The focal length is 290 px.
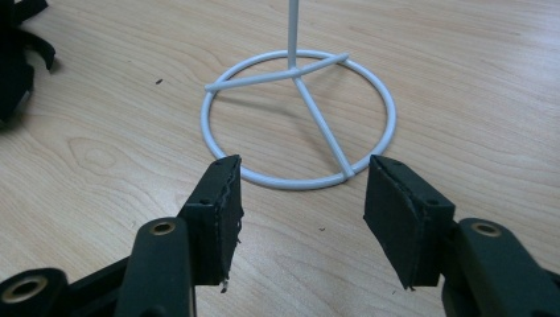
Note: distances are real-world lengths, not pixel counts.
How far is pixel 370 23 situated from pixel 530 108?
0.152 m

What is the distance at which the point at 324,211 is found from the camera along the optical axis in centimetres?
15.8

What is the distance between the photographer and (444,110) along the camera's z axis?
0.203 m

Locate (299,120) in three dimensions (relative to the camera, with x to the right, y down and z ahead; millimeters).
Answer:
(14, -26, 201)

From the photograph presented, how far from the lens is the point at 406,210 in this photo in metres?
0.078

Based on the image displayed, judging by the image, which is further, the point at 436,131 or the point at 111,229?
the point at 436,131

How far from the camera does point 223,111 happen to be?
209mm

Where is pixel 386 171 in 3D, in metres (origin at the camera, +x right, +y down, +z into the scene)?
(0.034, 0.004, 0.092)

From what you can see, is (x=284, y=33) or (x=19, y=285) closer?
(x=19, y=285)

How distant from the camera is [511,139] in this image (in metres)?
0.185

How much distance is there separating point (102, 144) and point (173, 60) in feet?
0.325

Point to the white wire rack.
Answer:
(297, 119)

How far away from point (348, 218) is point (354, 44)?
17.1 centimetres

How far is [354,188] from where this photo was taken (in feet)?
0.547

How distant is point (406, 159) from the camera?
0.178m

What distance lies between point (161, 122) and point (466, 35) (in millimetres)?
276

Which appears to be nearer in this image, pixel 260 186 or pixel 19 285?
pixel 19 285

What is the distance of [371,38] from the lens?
261 millimetres
